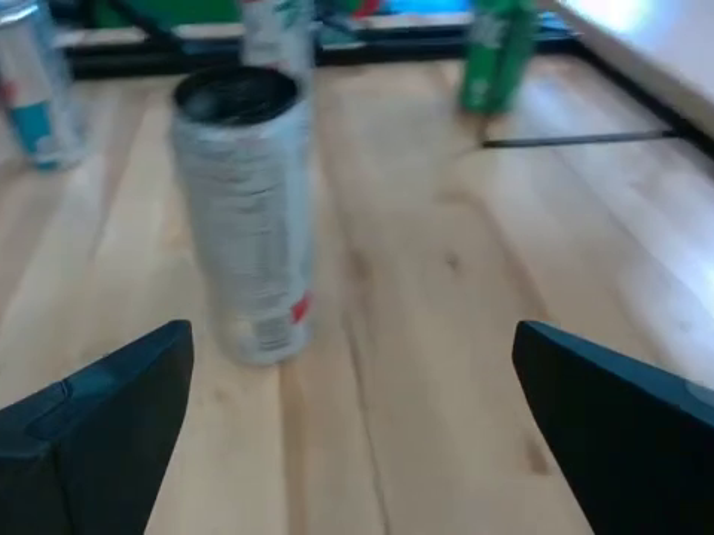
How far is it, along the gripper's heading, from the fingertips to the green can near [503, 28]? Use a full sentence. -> The approach depth from the fingertips to the green can near [503, 28] is about 0.380 meters.
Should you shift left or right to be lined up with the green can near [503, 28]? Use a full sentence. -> To center on the green can near [503, 28], the arm must translate right.
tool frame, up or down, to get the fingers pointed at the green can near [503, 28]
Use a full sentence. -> To aim directly at the green can near [503, 28], the end effector must shift, in its own frame, up.
